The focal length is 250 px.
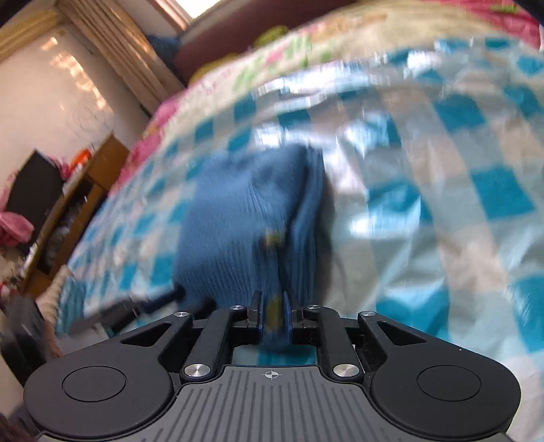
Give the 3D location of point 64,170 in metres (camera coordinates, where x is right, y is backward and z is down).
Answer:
(-1.410, -1.256, -0.433)

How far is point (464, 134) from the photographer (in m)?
0.191

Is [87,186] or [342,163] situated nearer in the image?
[342,163]

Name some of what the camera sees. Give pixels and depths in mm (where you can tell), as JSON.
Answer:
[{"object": "sweater", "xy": [244, 218]}, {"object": "wooden shelf", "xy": [67, 210], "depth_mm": 1142}]

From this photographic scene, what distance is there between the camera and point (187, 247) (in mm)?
240

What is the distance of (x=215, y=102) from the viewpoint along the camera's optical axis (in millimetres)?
671

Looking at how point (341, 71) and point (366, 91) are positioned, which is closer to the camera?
point (366, 91)

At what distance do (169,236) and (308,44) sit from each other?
65.2 centimetres

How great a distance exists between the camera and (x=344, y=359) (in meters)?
0.063

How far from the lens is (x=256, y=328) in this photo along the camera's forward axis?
0.298 ft

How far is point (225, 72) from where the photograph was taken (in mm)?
899

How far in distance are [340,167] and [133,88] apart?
249.6cm

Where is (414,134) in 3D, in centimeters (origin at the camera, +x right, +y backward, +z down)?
(15.5, -22.9, -10.8)

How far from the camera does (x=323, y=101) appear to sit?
0.332m

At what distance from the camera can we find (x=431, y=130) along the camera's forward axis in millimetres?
218

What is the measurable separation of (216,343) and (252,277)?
0.093 m

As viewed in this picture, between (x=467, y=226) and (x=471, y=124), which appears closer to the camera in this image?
(x=467, y=226)

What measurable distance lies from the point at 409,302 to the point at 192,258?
18.6 cm
